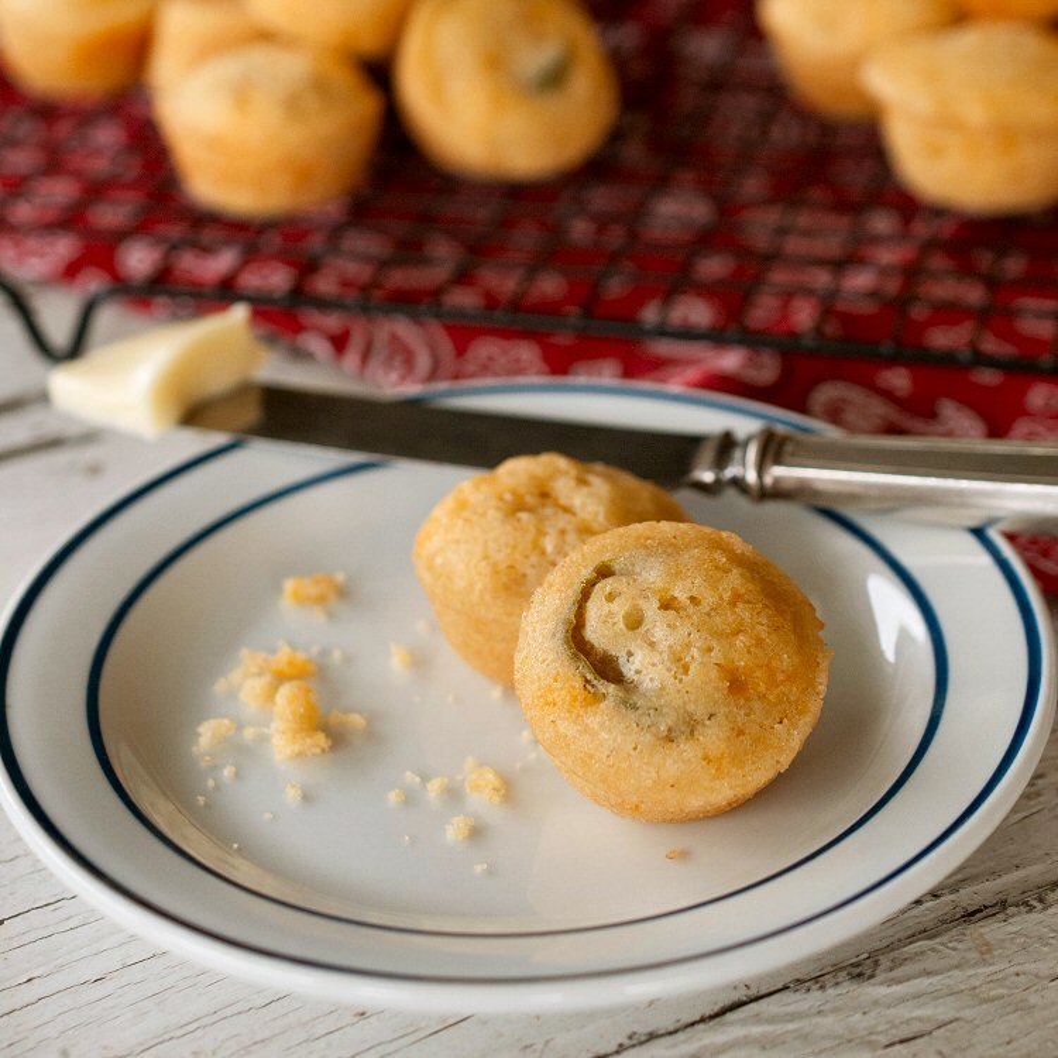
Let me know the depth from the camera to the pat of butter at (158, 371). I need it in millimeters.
401 mm

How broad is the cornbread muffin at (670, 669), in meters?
0.046 m

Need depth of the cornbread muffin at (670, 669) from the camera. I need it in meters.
0.313 m

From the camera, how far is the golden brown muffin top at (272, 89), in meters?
0.476 m

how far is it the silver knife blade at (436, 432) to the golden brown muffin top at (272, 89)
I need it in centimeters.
12.2 cm

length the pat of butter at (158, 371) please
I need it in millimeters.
41 mm

